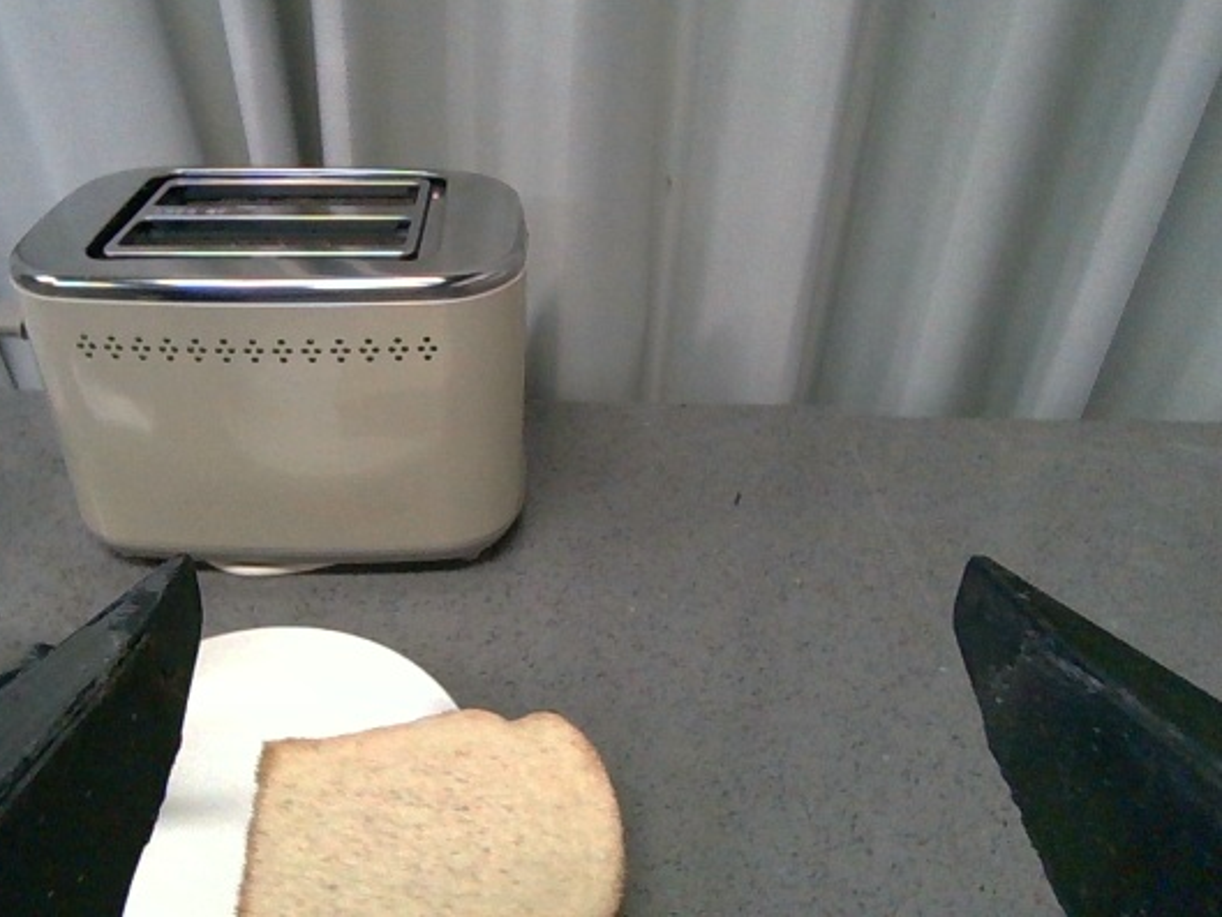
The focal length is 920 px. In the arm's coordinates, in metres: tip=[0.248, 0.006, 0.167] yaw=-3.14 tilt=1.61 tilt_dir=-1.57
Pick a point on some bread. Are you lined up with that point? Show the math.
Bread: at (437, 814)
Going straight down, the gripper lands: below the picture
Offset right in the picture ≈ -0.034 m
Offset up in the picture ≈ 0.157 m
Picture right, in the arm's axes = (cos(yaw), sin(yaw)) = (cos(-3.14), sin(-3.14)) = (-1.000, -0.002)
Picture up, in the arm's axes = (-sin(yaw), cos(yaw)) = (0.002, -1.000)
Move = offset right × picture right + offset up × picture up = -0.034 × (-1.000, -0.002) + 0.157 × (0.002, -1.000) = (0.034, -0.157) m
Target = tip + move = (0.248, 0.006) + (0.034, -0.157) = (0.282, -0.151) m
Length of the move = √(0.034² + (-0.157)²) = 0.161 m
Lined up (within 0.02 m)? 0.161 ≥ 0.02, so no
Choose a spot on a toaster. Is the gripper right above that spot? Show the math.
Toaster: at (287, 375)
Going straight down, the gripper lands: below the picture
Offset right in the picture ≈ -0.107 m
Offset up in the picture ≈ 0.308 m
Picture right, in the arm's axes = (cos(yaw), sin(yaw)) = (cos(-3.14), sin(-3.14)) = (-1.000, -0.002)
Picture up, in the arm's axes = (-sin(yaw), cos(yaw)) = (0.002, -1.000)
Move = offset right × picture right + offset up × picture up = -0.107 × (-1.000, -0.002) + 0.308 × (0.002, -1.000) = (0.108, -0.308) m
Target = tip + move = (0.248, 0.006) + (0.108, -0.308) = (0.356, -0.302) m
Length of the move = √(0.108² + (-0.308)²) = 0.326 m
Lined up (within 0.02 m)? 0.326 ≥ 0.02, so no
